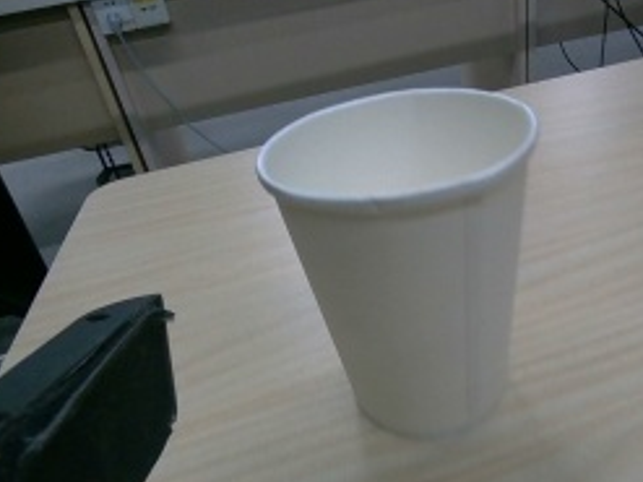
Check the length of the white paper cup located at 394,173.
About 105 mm
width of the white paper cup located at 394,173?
About 60 mm
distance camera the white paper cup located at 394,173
About 194 mm
